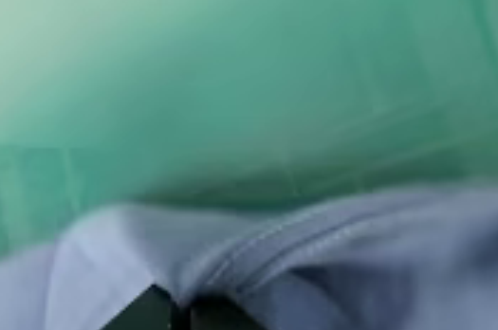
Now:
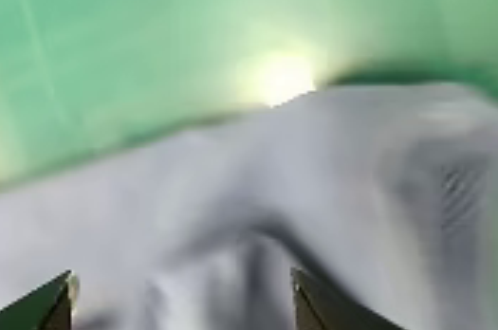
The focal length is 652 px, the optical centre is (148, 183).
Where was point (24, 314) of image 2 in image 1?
on the gripper
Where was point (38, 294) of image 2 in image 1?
on the gripper
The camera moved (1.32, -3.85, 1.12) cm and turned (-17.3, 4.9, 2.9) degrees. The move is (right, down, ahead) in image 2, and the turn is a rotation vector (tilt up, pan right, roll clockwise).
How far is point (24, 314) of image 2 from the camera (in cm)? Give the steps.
Match in image 1: it moves with the camera, so can't triangulate
Depth by eye ≈ 13.7 cm
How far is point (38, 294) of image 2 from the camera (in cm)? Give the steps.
Match in image 1: it moves with the camera, so can't triangulate
Depth by eye ≈ 15.0 cm
